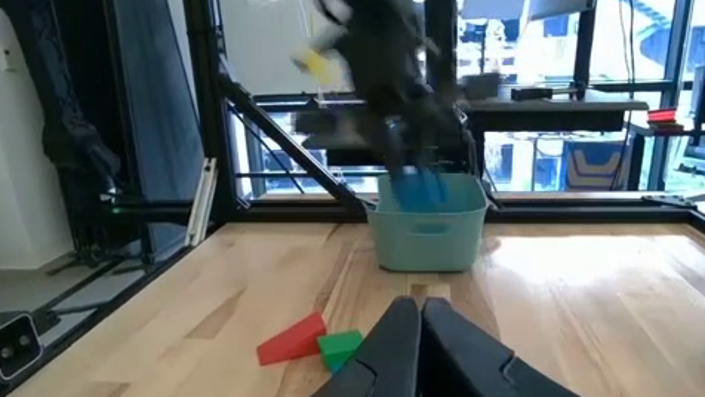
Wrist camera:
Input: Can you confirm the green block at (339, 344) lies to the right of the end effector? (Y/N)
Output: N.
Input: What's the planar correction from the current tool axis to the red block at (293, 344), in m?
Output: 0.084 meters left / 0.185 meters down.
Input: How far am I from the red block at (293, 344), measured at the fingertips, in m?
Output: 0.337 meters.
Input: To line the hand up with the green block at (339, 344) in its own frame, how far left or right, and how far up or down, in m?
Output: 0.042 meters left / 0.175 meters down.
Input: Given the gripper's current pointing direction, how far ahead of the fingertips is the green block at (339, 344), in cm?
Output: 25.4 centimeters.
